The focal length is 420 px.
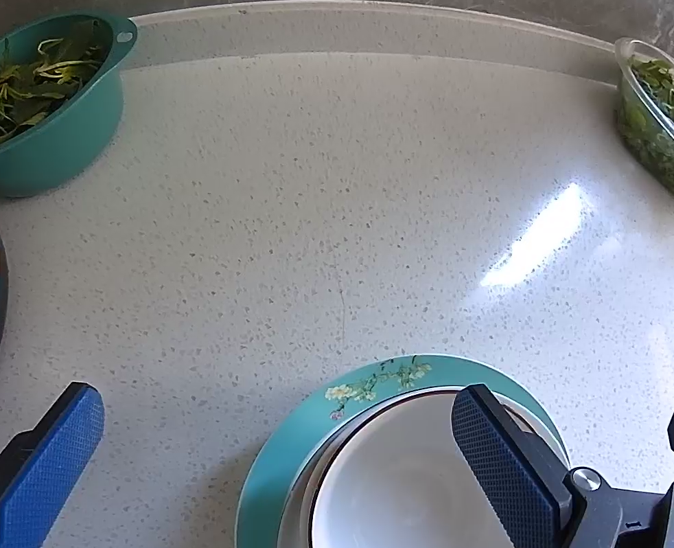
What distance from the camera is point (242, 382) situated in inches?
10.53

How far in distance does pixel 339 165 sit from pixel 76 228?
0.229m

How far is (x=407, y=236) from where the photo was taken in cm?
33.2

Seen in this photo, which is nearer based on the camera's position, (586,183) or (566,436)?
(566,436)

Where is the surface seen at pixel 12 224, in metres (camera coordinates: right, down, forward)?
(-0.286, -0.047, 0.297)

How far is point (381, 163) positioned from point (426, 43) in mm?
191

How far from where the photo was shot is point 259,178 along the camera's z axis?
1.122 feet

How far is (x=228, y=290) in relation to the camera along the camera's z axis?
296 millimetres

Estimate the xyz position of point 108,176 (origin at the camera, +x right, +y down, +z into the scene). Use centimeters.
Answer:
(-19.8, -8.8, 32.9)

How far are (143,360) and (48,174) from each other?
189mm

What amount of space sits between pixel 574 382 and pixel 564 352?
26mm

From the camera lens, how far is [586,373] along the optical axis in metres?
0.298

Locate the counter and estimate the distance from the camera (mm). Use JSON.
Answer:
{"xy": [359, 205], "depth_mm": 340}

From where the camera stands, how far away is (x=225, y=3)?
0.368m

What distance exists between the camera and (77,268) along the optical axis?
0.941 ft

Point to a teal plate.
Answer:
(262, 486)

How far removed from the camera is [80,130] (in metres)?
0.290
